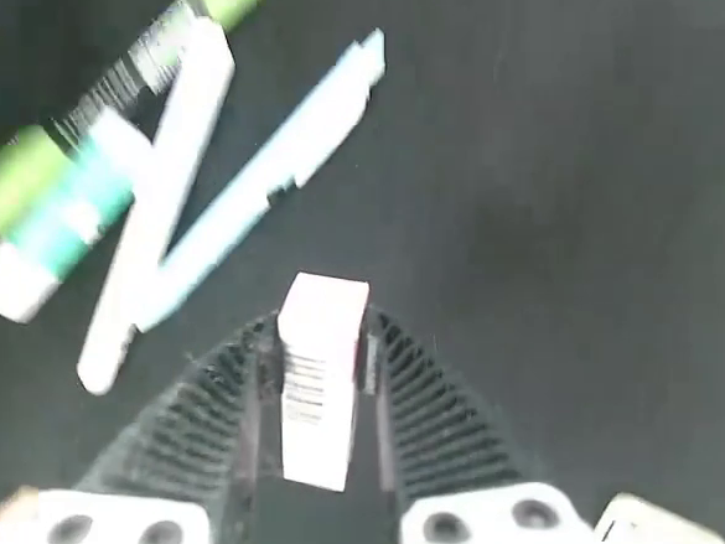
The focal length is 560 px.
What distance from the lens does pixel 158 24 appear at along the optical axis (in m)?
0.21

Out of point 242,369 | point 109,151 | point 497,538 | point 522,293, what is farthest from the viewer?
point 522,293

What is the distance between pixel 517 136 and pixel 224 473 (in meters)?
0.20

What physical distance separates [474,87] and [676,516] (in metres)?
0.24

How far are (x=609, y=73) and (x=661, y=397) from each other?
0.508ft

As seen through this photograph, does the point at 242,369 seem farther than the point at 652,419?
No

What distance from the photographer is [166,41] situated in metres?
0.21

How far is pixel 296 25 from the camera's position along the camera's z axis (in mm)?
220

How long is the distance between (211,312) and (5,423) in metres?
0.09

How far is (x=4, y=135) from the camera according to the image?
208 mm

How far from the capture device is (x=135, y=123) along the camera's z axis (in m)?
0.22

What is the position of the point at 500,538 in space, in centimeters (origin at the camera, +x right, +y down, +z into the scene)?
(1.8, 3.4, 7.4)

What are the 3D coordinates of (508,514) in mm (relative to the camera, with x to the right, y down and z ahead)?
(20, 32, 77)

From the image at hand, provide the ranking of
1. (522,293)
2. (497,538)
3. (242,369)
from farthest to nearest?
(522,293)
(242,369)
(497,538)

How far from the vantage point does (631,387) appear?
27.5cm

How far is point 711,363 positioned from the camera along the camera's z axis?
0.918 ft

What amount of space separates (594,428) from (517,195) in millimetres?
120

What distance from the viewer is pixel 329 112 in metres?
0.23

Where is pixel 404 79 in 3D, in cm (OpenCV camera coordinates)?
(1.7, -8.0, 23.2)

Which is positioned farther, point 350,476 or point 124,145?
point 350,476

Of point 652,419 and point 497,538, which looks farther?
point 652,419

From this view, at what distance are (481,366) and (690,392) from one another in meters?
0.11

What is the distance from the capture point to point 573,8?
23.8cm
